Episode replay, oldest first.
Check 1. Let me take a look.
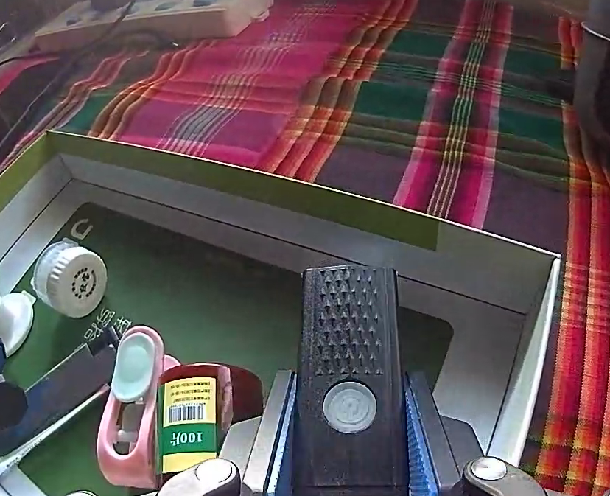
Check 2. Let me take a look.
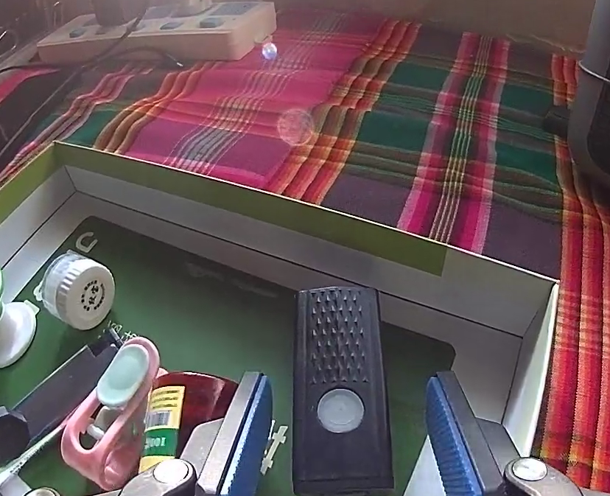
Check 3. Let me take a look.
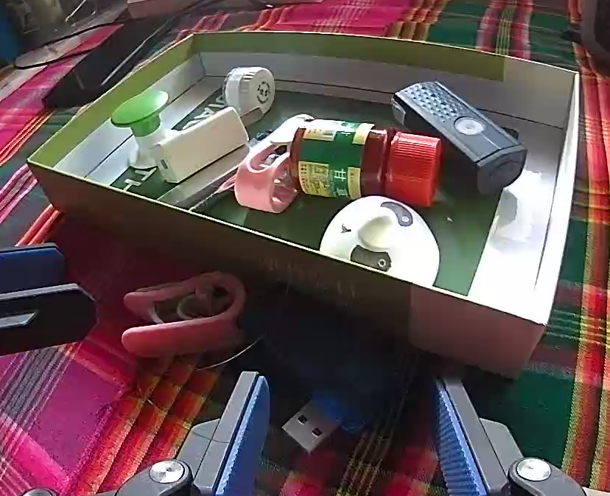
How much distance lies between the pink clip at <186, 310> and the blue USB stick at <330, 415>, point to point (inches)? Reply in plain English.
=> The real-world distance between the pink clip at <186, 310> and the blue USB stick at <330, 415> is approximately 2.5 inches.
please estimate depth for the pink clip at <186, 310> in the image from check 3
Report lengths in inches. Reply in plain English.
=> The depth of the pink clip at <186, 310> in the image from check 3 is 6.2 inches.
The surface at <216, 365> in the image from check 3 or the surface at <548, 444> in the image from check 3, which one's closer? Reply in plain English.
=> For the surface at <548, 444> in the image from check 3 versus the surface at <216, 365> in the image from check 3, closer to the camera is the surface at <548, 444> in the image from check 3.
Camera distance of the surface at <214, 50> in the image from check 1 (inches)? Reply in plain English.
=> From the lens, the surface at <214, 50> in the image from check 1 is about 11.9 inches away.
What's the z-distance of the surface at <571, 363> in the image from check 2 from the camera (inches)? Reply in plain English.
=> The camera is separated from the surface at <571, 363> in the image from check 2 by 5.6 inches.
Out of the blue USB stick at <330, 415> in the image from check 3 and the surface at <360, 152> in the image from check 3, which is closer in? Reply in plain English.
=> Between the blue USB stick at <330, 415> in the image from check 3 and the surface at <360, 152> in the image from check 3, the one closer to the camera is the blue USB stick at <330, 415> in the image from check 3.
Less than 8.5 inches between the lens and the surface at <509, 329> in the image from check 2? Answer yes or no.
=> yes
